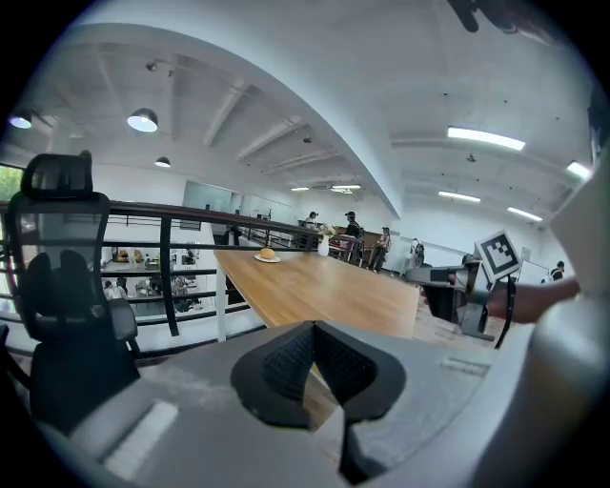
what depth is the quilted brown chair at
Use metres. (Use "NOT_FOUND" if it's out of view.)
NOT_FOUND
Any bun in view? (yes/no)
yes
More than 1.7 m between the camera and the spot at pixel <273, 120>? (yes/no)
yes
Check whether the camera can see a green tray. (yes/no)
no
